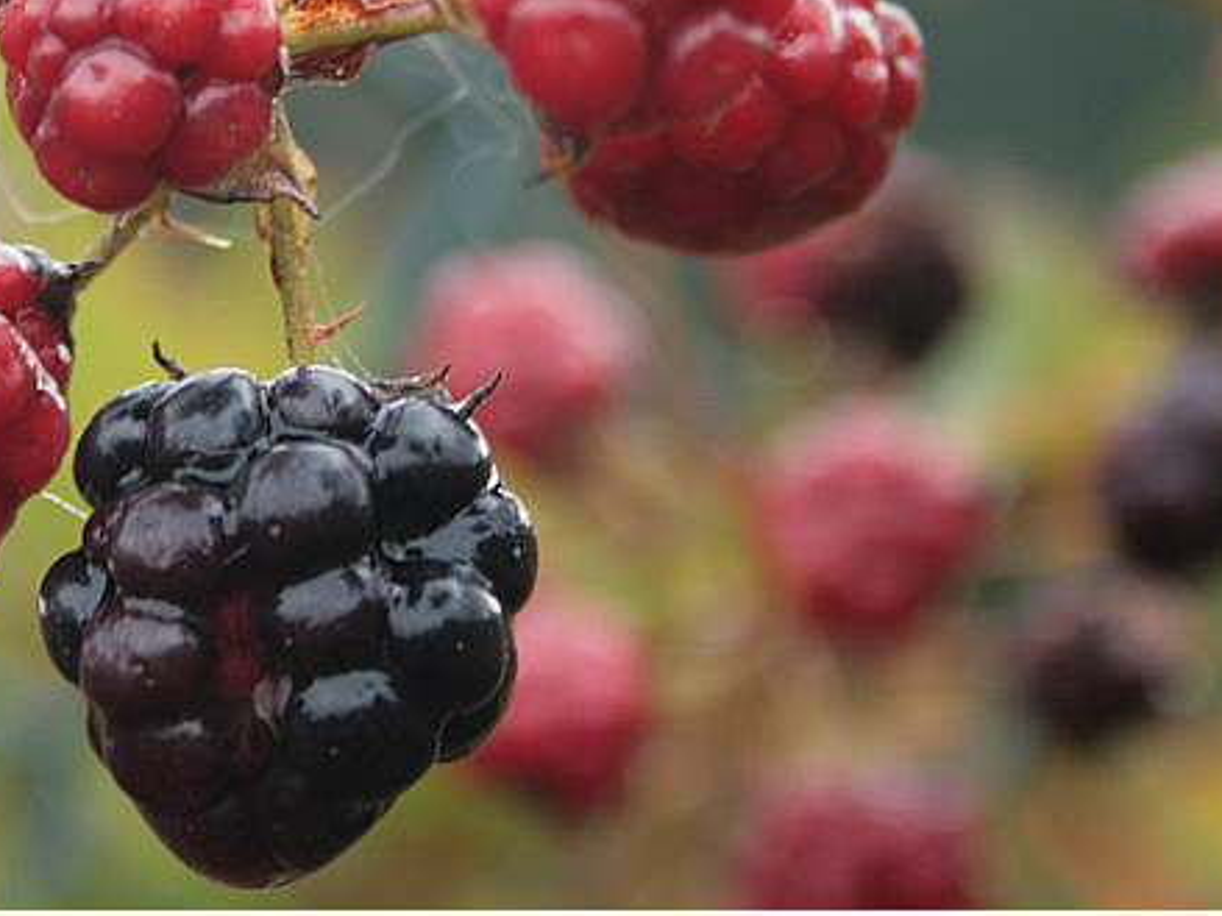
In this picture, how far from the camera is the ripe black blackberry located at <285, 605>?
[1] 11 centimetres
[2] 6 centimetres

1

